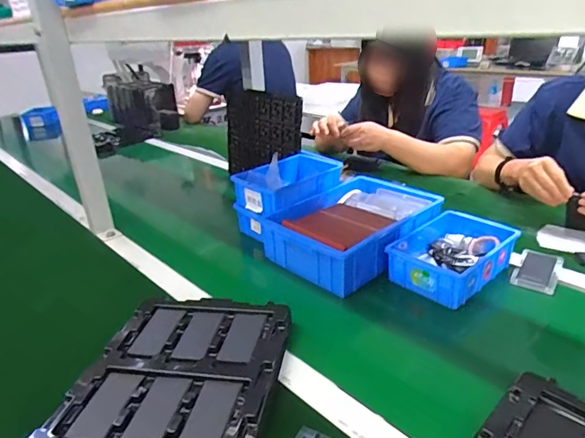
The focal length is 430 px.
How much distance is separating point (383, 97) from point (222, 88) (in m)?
0.903

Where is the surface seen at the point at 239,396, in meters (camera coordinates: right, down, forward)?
(-0.057, 0.191, 0.461)

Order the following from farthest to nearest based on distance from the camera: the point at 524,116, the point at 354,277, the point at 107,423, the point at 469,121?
the point at 469,121
the point at 524,116
the point at 354,277
the point at 107,423

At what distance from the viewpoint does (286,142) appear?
102.0cm

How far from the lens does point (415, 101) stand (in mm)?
1220

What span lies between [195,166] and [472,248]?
1.865 meters

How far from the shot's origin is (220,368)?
49.9cm

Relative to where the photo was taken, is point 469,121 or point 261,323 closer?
point 261,323

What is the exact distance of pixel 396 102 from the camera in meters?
1.240

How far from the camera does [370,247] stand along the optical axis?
0.674 m

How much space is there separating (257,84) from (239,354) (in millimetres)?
762

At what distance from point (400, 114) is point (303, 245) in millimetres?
713

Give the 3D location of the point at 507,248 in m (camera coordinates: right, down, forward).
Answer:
(0.349, 0.048, 0.692)

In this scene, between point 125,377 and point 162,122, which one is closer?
point 125,377

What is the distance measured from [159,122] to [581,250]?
5.186 ft

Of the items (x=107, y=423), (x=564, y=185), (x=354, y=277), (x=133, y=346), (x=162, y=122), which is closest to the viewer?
(x=107, y=423)

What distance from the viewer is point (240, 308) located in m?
0.599

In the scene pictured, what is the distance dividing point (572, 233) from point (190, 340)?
0.736 m

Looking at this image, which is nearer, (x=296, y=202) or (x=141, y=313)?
(x=141, y=313)

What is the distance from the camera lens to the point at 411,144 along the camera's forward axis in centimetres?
111.4

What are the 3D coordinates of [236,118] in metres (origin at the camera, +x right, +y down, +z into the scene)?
(-0.153, -0.274, 1.167)

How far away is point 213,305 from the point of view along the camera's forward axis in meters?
0.607

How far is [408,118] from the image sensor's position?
1.248 m
